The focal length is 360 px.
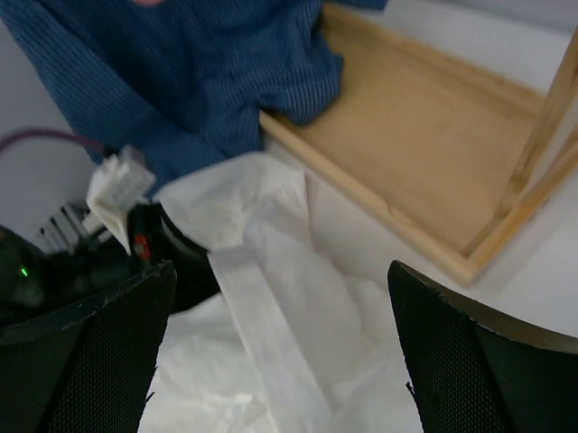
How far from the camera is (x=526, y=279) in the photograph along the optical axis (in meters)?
0.40

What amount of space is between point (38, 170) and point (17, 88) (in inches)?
6.08

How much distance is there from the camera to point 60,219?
2.360 ft

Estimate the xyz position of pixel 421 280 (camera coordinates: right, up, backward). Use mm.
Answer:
(46, -21, -122)

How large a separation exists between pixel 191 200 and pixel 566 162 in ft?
1.64

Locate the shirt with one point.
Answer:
(281, 308)

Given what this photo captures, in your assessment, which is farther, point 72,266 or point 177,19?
point 177,19

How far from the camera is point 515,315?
38.7cm

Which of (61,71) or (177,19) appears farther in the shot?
(177,19)

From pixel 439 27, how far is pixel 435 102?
15.8cm

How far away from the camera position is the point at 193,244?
340mm

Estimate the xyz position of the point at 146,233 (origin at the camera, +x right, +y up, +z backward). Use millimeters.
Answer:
(-115, -11, -285)

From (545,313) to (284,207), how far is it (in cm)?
34.5

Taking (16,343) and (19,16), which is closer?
(16,343)

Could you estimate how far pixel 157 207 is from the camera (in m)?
0.32

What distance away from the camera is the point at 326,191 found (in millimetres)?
527

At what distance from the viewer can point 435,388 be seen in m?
0.10

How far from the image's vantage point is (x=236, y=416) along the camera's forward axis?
44.6 centimetres
